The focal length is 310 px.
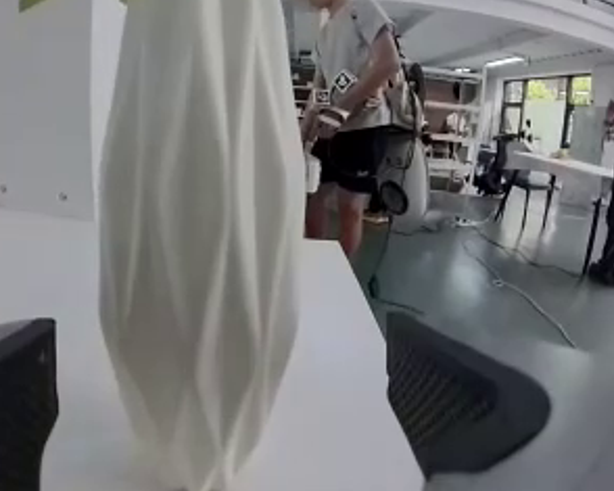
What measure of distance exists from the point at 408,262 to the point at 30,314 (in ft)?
8.311

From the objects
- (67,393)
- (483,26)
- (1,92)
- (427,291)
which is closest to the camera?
(67,393)

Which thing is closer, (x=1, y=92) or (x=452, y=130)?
(x=1, y=92)

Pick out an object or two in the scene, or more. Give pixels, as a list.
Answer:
- white faceted vase (199, 247)

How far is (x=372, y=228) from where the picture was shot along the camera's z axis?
3.025m

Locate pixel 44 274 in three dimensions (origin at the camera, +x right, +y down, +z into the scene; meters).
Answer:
(-0.268, 0.045, 0.264)

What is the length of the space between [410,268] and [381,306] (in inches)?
23.78

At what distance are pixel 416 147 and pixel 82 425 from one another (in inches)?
56.32

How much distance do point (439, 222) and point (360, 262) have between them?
139.0 cm

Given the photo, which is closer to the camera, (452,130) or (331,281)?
(331,281)

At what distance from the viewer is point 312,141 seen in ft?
3.986

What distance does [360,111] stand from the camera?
1199 mm

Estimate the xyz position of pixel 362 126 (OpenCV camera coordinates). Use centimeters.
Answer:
(23.6, -46.6, 122.5)

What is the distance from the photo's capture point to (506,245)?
296.3 centimetres

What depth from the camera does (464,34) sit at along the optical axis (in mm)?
3861

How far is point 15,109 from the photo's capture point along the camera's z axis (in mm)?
319

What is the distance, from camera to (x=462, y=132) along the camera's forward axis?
4.395 m

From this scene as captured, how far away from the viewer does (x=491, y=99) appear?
4.278 meters
